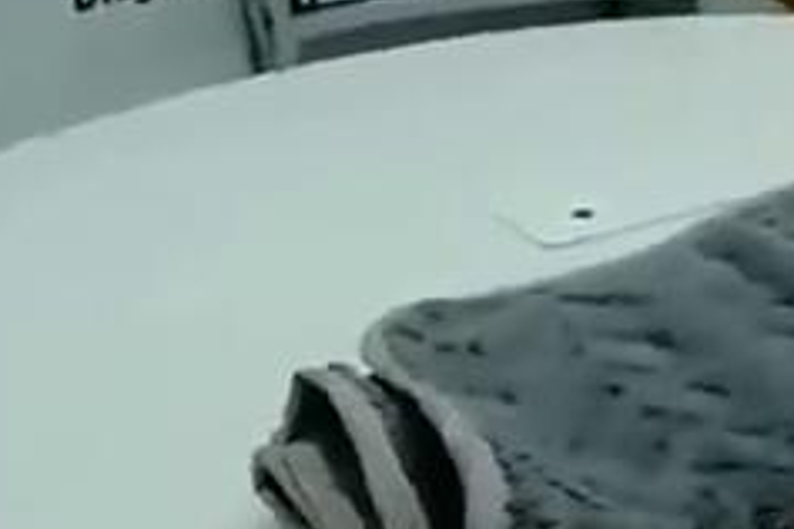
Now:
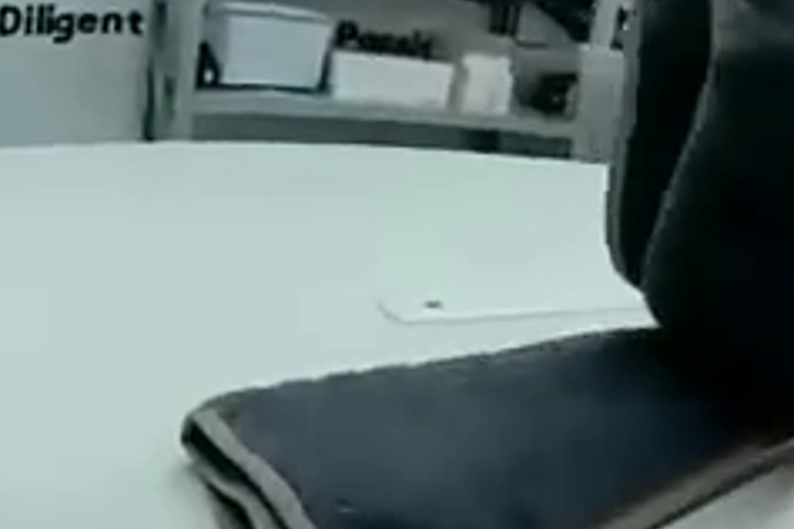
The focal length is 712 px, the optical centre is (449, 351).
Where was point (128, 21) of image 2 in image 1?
out of view
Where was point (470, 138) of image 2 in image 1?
[592, 9]
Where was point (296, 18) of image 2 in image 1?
out of view
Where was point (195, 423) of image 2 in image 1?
[262, 483]
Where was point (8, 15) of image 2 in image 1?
out of view
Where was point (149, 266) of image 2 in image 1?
[232, 232]
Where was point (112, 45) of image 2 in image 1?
out of view
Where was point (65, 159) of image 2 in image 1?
[146, 121]
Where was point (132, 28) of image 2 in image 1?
out of view
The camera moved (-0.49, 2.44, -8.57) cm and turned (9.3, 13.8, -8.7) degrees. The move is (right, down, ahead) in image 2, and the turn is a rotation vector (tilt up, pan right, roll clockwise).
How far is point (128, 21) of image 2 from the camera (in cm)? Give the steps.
Same point in image 1: out of view, so can't triangulate
Depth by eye ≈ 209.7 cm
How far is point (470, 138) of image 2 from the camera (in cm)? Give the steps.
Same point in image 1: (592, 9)
Lens distortion: too large to triangulate
Depth by eye ≈ 301.5 cm
